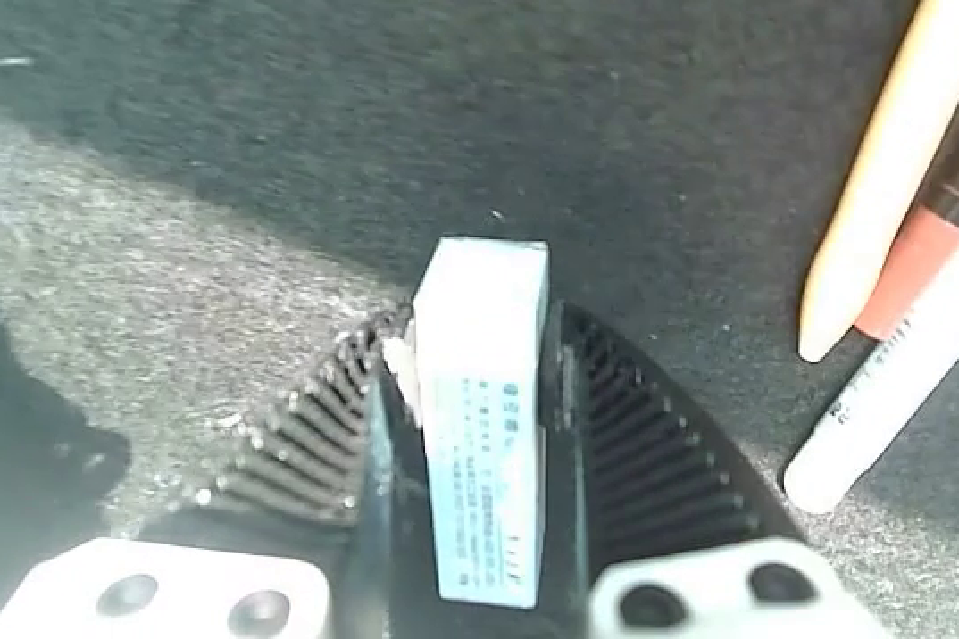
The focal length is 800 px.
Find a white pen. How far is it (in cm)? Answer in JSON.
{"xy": [952, 352], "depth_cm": 15.5}
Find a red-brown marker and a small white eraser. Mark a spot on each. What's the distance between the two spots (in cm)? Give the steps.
Red-brown marker: pixel (918, 279), depth ≈ 14.9 cm
Small white eraser: pixel (483, 461), depth ≈ 12.4 cm
Difference in the image plane ≈ 8.3 cm
Depth difference = 14.9 - 12.4 = 2.5 cm
Straight-line distance = √(difference in the image plane² + depth difference²) = √(8.3² + 2.5²) = 8.7 cm
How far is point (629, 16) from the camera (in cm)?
13.5
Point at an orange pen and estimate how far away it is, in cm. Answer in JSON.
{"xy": [931, 86], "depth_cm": 13.2}
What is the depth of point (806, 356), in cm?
15.6
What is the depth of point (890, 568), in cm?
18.0
